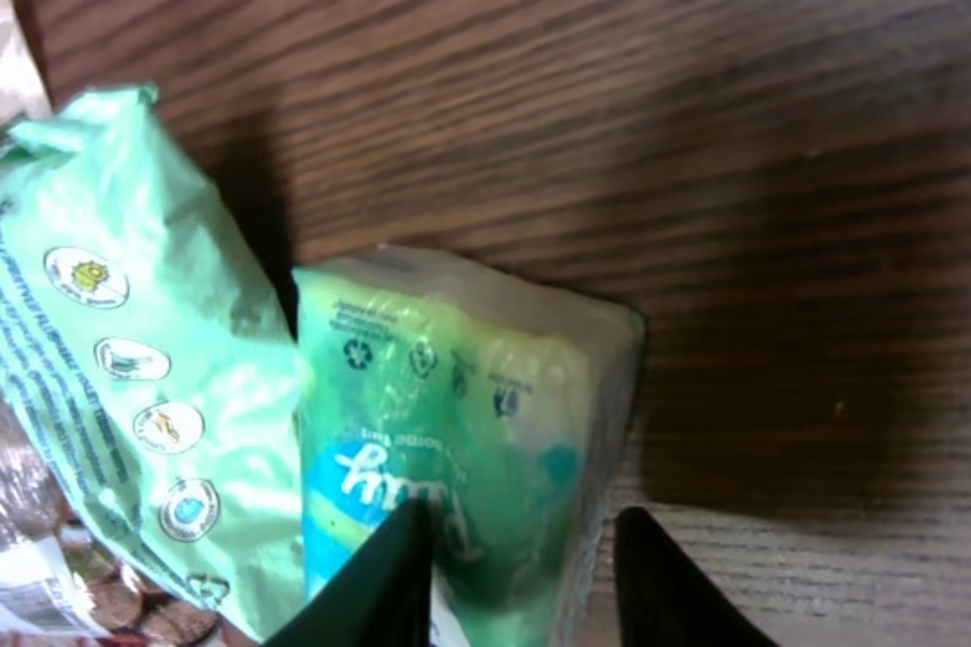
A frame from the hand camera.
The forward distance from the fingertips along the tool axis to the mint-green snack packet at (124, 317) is 2.0 centimeters.
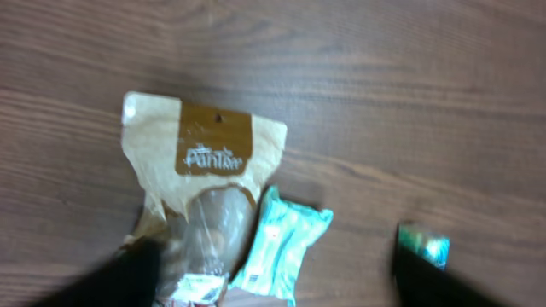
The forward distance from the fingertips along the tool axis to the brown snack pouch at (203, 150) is 14.3 centimeters.
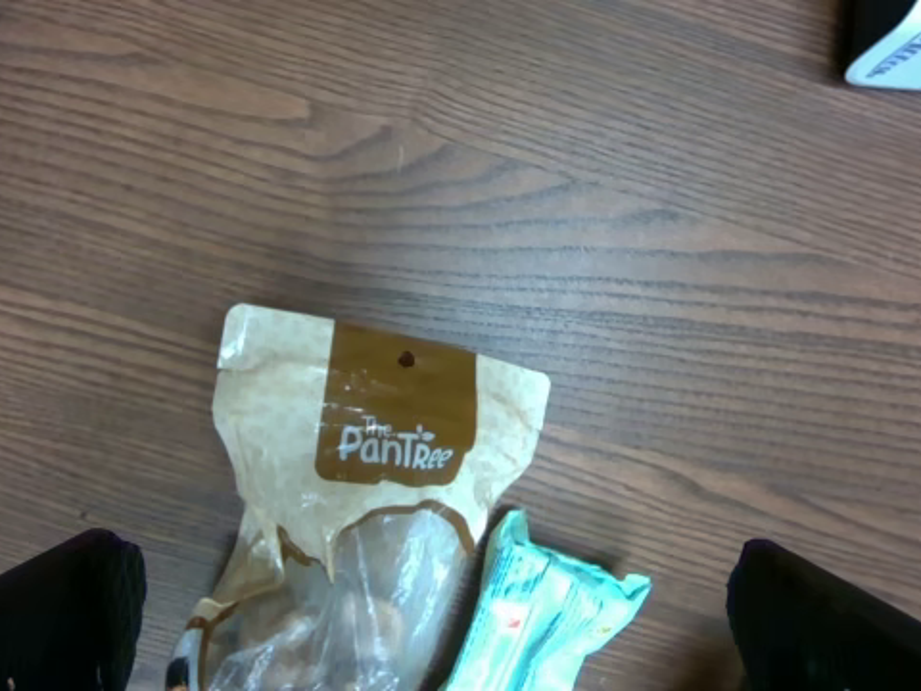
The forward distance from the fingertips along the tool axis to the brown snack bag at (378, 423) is 14.2 centimeters.
